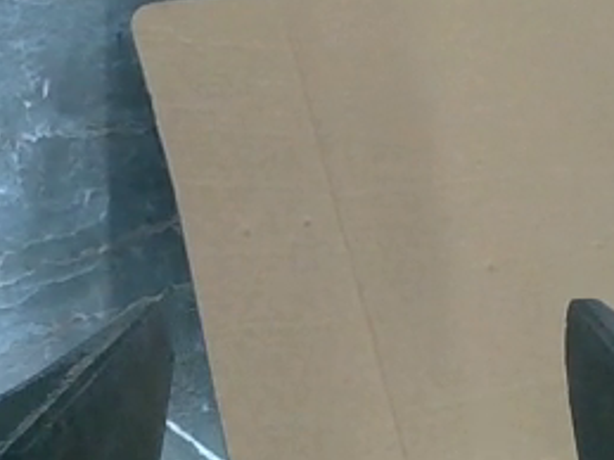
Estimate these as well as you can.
What depth does the camera see the point at (112, 60) at (metres)?
0.314 m
Camera-to-point at (65, 318) range (metres)?
0.304 m
Let me check the distance from the point at (77, 164) to the point at (252, 183). I need it in metres.
0.061 m
What distance is there between the point at (112, 60) and the point at (219, 228) (metres)?
0.077 m
Report the depth value at the point at (219, 228). I need it in metres.
0.278 m
Depth to the point at (77, 164), please. I need it in metres.
0.308 m
Check whether the distance from the camera to the point at (252, 183) exceeds 0.7 m.
no
How long would a straight line from the point at (501, 394) to the point at (65, 318) be (metres)?
0.141 m
